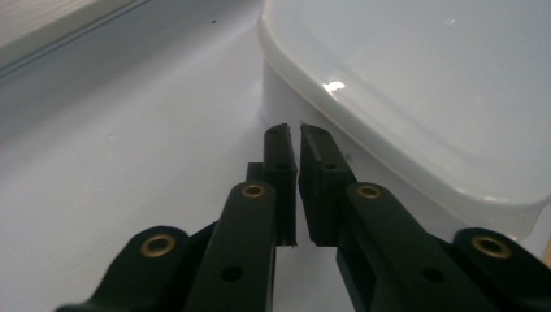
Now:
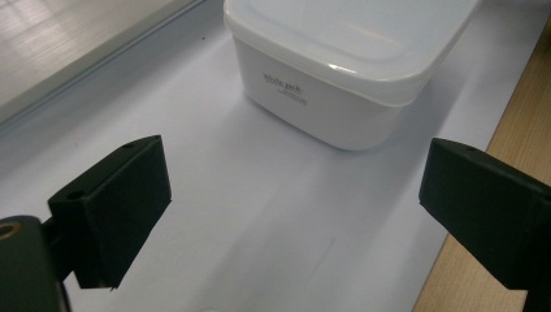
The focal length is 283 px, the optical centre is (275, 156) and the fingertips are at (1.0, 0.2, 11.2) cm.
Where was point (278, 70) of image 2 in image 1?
[323, 126]
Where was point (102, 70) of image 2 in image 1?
[73, 45]
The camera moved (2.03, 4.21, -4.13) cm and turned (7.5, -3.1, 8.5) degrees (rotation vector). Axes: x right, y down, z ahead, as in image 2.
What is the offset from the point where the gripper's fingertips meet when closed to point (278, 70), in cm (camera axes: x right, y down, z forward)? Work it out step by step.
Match in image 1: (323, 126)
Lens distortion: small
Corrected for the turn = (323, 126) rotated by (-7.5, 3.1, -8.5) degrees = (336, 155)
Disparity in y = 155 - 70 = 85 px
Pixels from centre = 155 - 156 = -1 px
Depth = (focal length · move down - pixels from centre · move ahead) / disparity = (283 · 4.21 - (-1) · (-4.13)) / 85 = (1191.43 - 4.13) / 85 = 1187.3 / 85 = 14.0 cm
Right of the camera = (x - centre x) · depth / focal length = (278 - 275) · 14.0 / 283 = 0.1 cm
Down from the camera = (y - centre y) · depth / focal length = (70 - 156) · 14.0 / 283 = -4.3 cm
Offset = (right, down, depth) - fingertips = (0.1, -4.3, 14.0) - (1.0, 0.2, 11.2) = (-0.9, -4.5, 2.8) cm
Between the fingers? no
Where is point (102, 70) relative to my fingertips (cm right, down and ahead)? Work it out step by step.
Match in image 1: (73, 45)
Lens distortion: small
Corrected for the turn = (73, 45) rotated by (-7.5, 3.1, -8.5) degrees = (91, 116)
Disparity in y = 116 - 70 = 46 px
Pixels from centre = 116 - 156 = -40 px
Depth = (focal length · move down - pixels from centre · move ahead) / disparity = (283 · 4.21 - (-40) · (-4.13)) / 46 = (1191.43 - 165.2) / 46 = 1026.23 / 46 = 22.3 cm
Right of the camera ≈ -13.9 cm
Down from the camera ≈ -6.8 cm
Offset = (right, down, depth) - fingertips = (-13.9, -6.8, 22.3) - (1.0, 0.2, 11.2) = (-14.9, -7.0, 11.1) cm
Between the fingers? no
